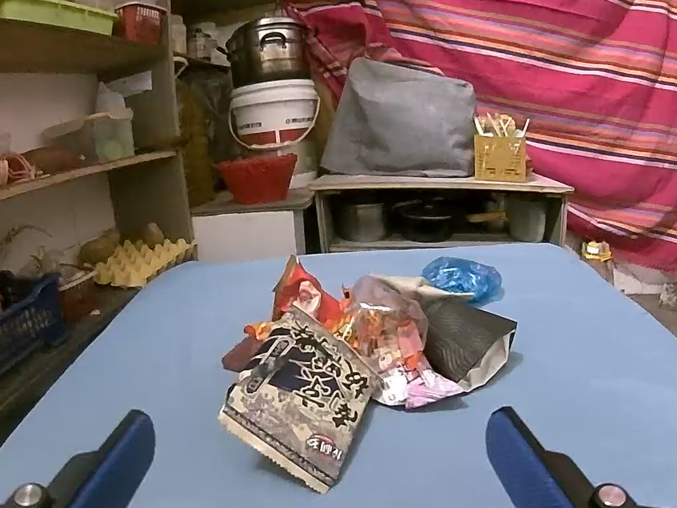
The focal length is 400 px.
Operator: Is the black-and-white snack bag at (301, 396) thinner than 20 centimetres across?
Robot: Yes
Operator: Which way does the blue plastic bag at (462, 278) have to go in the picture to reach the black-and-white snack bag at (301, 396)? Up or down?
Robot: Down
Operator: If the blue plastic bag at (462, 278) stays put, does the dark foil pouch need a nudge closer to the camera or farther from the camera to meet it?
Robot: Farther
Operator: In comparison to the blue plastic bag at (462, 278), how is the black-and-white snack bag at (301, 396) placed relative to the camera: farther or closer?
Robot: Closer
